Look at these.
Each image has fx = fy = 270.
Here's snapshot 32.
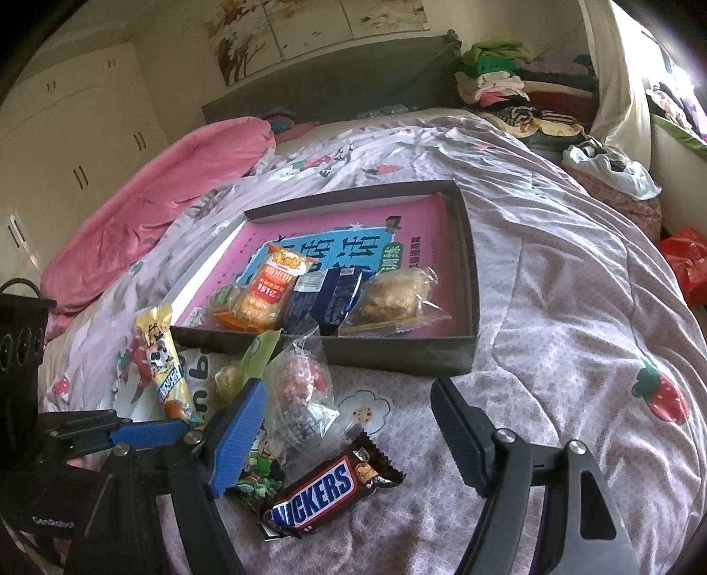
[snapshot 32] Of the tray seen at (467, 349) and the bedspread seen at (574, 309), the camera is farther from the bedspread.
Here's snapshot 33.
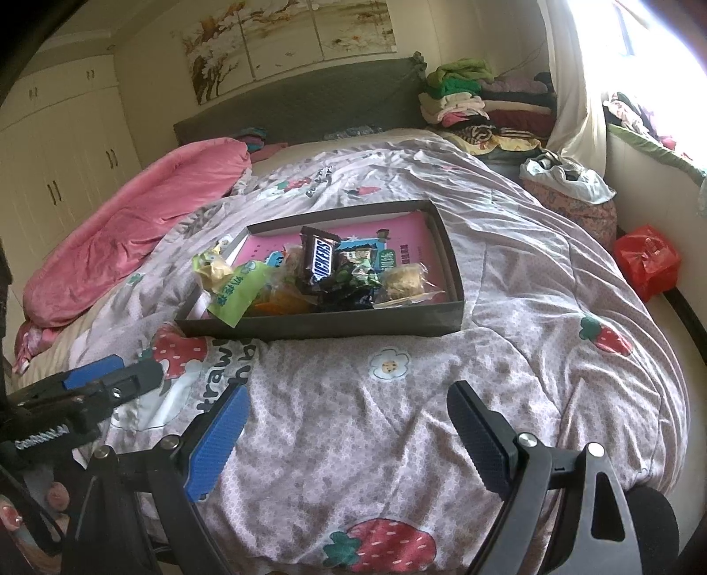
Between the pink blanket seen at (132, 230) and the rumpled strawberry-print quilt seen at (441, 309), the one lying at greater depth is the pink blanket.
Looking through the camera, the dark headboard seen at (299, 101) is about 64in away.
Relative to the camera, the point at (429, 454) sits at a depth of 6in.
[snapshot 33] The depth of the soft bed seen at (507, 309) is 9in.
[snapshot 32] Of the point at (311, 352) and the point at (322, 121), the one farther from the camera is the point at (322, 121).
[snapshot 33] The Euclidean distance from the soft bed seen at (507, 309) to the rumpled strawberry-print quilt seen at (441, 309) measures 3in.
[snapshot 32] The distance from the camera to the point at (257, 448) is 5in.
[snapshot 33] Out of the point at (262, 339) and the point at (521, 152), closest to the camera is the point at (262, 339).
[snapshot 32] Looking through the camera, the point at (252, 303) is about 8in away.
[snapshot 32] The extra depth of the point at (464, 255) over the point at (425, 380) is 2in.
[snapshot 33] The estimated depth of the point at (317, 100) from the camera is 63in.
